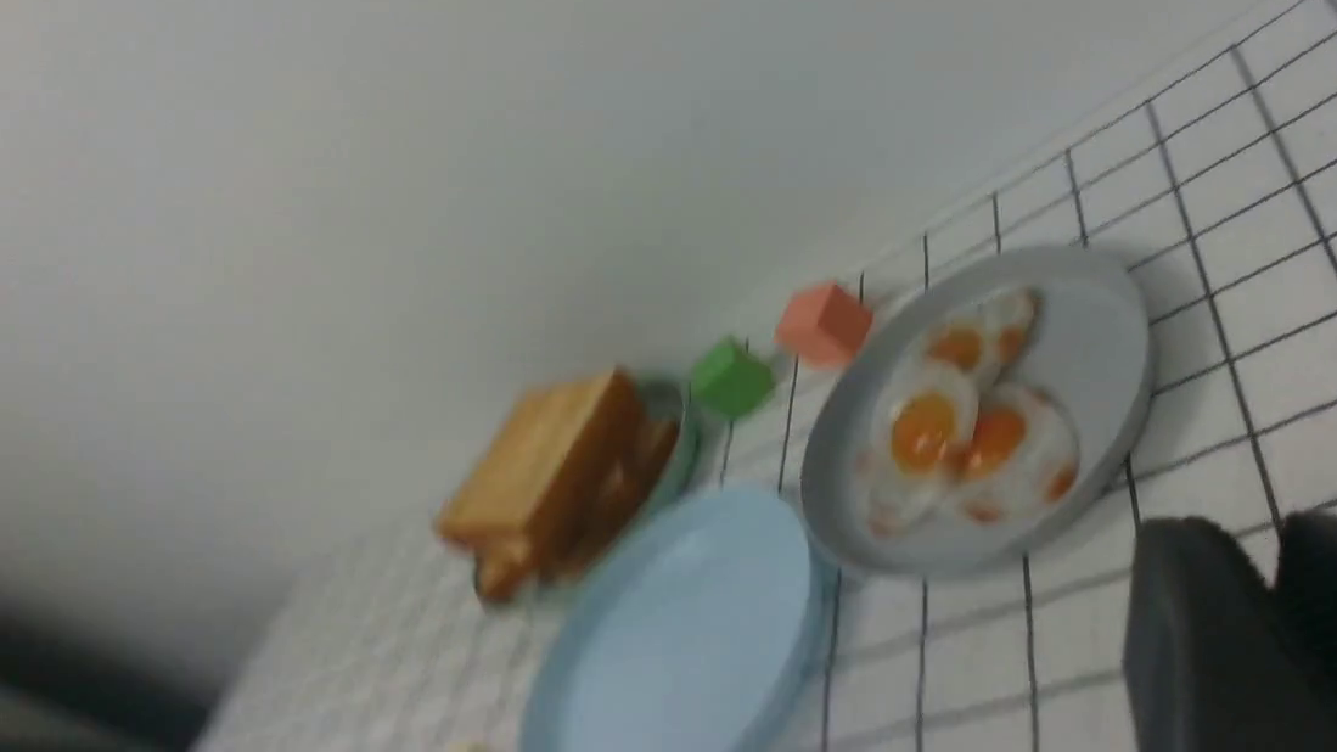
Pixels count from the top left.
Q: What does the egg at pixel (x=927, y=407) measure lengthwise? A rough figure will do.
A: about 83 millimetres
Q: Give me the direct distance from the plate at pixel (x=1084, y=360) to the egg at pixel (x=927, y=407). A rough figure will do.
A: about 73 millimetres
